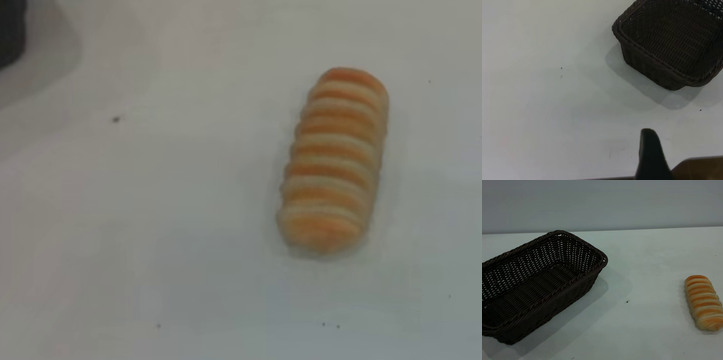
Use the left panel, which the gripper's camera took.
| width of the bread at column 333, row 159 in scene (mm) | 64 |
